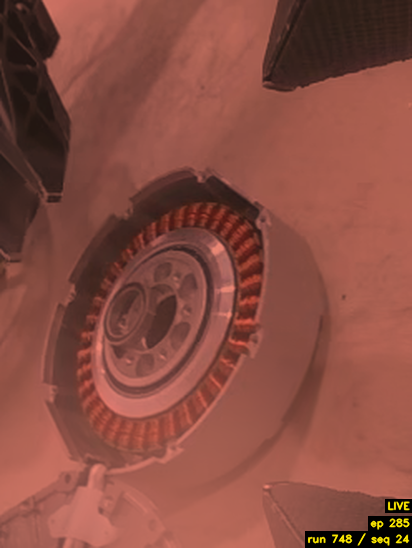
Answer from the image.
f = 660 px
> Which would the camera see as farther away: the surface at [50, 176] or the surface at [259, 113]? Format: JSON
{"estimate": "surface at [259, 113]"}
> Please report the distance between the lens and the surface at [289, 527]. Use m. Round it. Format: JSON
{"estimate_m": 0.09}
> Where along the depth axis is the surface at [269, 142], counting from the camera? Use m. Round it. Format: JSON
{"estimate_m": 0.22}
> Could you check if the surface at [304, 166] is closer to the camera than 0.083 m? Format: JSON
{"estimate": false}
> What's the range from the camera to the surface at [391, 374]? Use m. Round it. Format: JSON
{"estimate_m": 0.15}
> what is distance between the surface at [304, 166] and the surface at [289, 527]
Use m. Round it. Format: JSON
{"estimate_m": 0.14}
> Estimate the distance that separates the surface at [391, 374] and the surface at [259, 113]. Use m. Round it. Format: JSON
{"estimate_m": 0.11}
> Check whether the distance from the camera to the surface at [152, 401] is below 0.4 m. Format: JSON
{"estimate": true}
